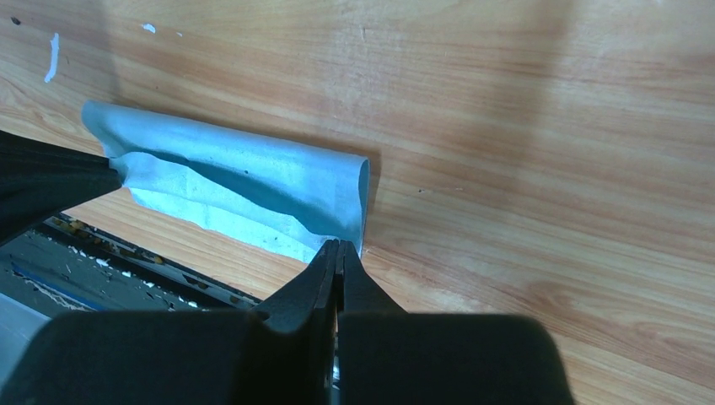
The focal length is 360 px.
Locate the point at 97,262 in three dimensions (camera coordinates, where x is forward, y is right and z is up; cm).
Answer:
(26.6, -19.0, -4.6)

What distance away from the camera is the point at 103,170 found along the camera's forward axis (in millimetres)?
164

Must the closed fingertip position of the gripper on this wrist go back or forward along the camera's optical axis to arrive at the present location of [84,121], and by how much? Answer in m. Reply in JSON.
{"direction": "forward", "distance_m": 0.022}

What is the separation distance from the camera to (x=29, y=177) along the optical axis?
135 millimetres

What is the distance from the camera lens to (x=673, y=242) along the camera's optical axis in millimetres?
115

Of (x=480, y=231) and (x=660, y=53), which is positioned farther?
(x=480, y=231)

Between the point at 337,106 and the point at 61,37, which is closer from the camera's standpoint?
the point at 337,106

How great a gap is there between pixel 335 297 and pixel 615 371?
13.0 cm

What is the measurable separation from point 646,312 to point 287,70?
0.157 meters

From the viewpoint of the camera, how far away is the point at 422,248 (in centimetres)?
15.1

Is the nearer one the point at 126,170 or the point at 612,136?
the point at 612,136

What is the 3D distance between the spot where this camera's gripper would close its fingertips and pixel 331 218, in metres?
0.013

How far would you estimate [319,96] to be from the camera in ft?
0.443

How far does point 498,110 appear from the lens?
0.115 metres

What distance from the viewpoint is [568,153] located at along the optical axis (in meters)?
0.113

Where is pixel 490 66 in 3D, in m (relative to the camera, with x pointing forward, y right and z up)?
(0.109, 0.041, 0.041)

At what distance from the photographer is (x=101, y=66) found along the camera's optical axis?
16.8 cm

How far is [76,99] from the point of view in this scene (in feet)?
0.609

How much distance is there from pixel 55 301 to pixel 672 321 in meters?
0.424

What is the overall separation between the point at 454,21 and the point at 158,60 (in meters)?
0.123

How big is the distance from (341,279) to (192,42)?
0.372 ft

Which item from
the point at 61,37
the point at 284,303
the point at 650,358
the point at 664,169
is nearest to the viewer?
the point at 284,303

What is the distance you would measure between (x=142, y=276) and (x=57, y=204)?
113 mm

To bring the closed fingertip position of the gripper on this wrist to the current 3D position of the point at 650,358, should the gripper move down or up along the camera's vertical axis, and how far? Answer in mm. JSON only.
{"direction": "down", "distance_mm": 41}

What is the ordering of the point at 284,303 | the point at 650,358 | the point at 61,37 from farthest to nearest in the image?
1. the point at 61,37
2. the point at 650,358
3. the point at 284,303

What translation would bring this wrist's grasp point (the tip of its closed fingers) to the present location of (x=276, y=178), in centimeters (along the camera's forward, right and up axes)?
(0.1, -2.6, 2.9)

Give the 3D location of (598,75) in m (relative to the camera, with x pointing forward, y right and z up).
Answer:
(0.101, 0.068, 0.035)
